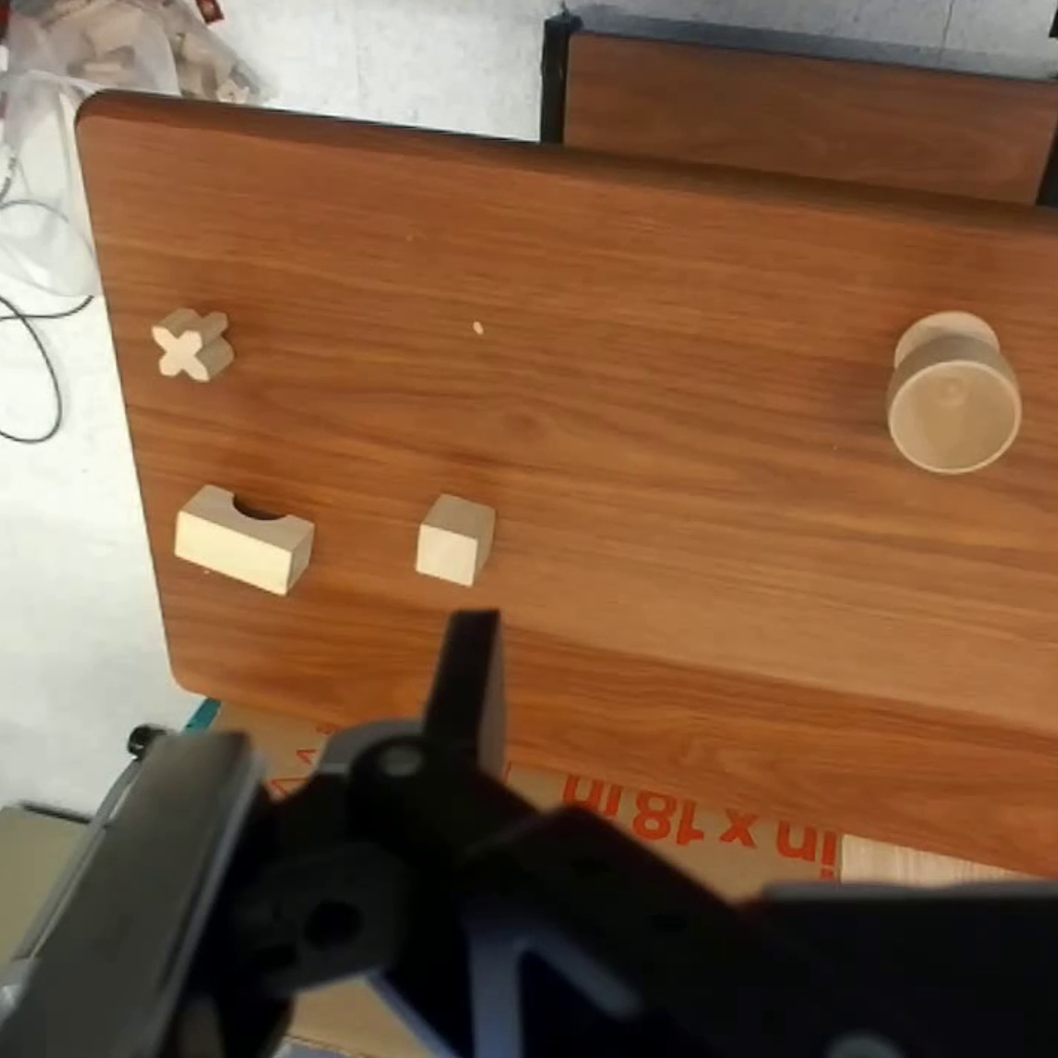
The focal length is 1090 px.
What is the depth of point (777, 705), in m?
0.574
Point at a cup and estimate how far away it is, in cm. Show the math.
Position in the image: (955, 416)
Opposite edges: (888, 393), (1020, 393)
Apparent size = 1020 - 888 = 132 px
True size ≈ 4.6 cm
Distance = focal length × true size / apparent size = 1090 × 4.6 / 132 = 38.0 cm
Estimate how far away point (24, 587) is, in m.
1.867
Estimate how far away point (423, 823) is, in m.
0.104
